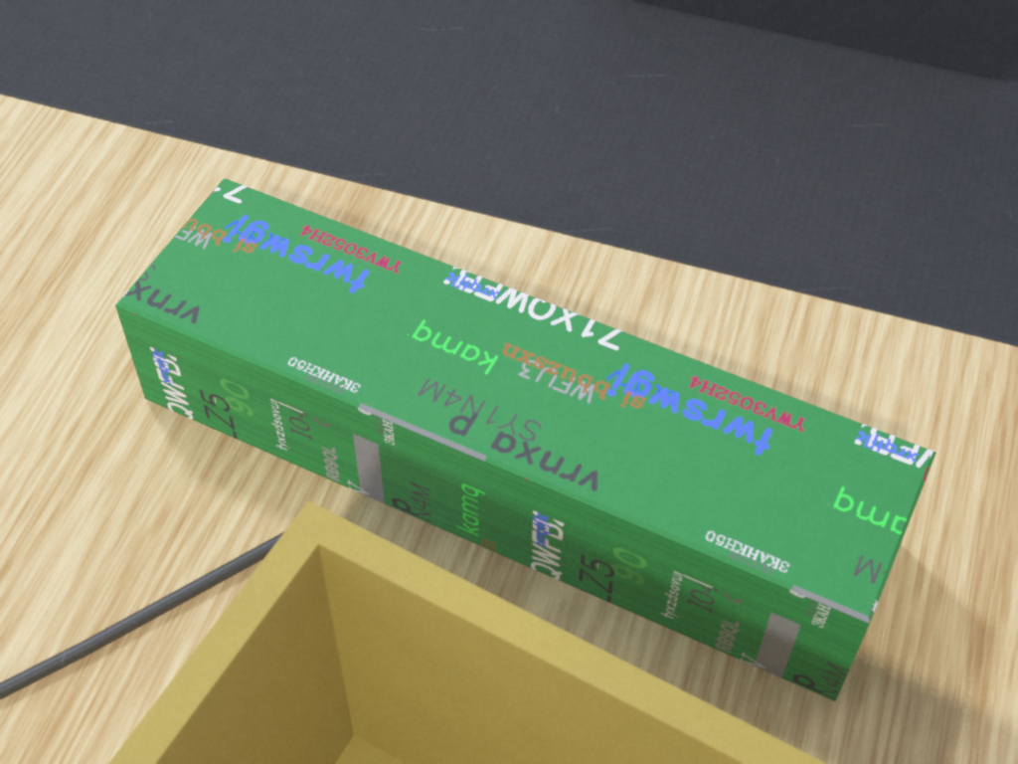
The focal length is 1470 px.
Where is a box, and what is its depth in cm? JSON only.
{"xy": [530, 431], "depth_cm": 31.4}
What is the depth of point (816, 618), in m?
0.30
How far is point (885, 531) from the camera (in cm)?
30.0
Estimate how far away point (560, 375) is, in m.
0.32
